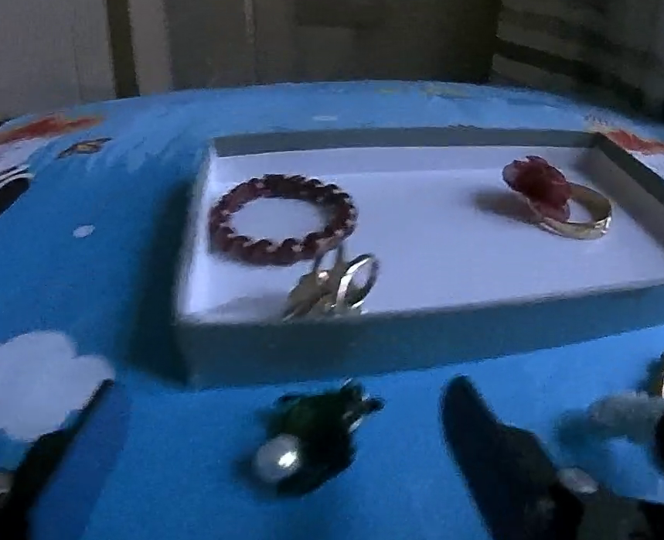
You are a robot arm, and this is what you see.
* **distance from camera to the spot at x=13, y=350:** 178 mm.
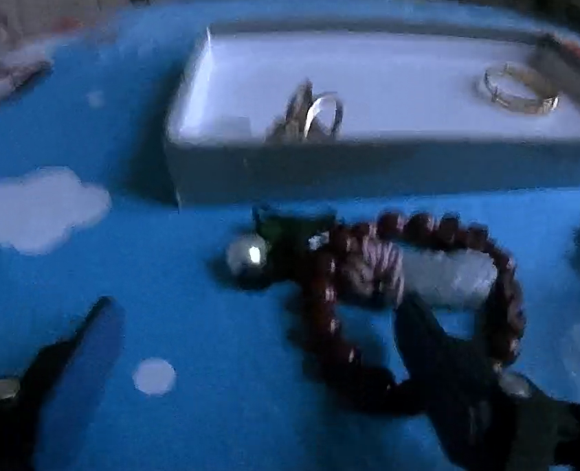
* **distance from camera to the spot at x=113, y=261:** 157 mm.
